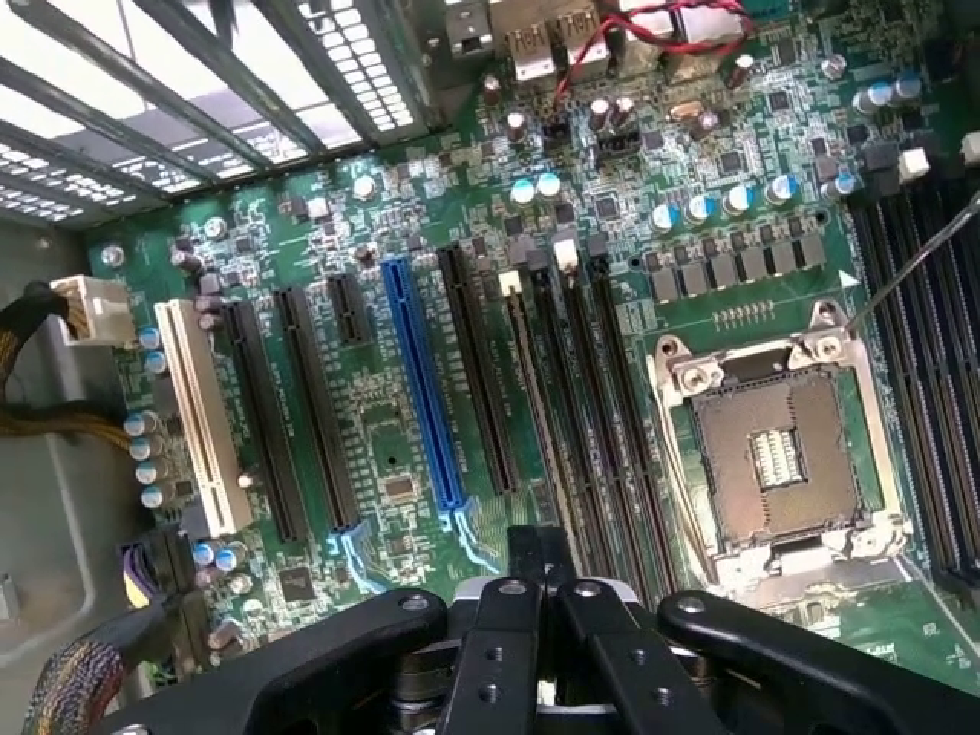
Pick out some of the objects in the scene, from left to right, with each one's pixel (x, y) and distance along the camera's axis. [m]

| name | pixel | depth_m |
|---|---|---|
| black cable bundle | [22, 317] | 0.169 |
| black cable bundle | [75, 686] | 0.152 |
| white power connector | [101, 316] | 0.208 |
| green motherboard | [434, 346] | 0.221 |
| red wire | [620, 20] | 0.182 |

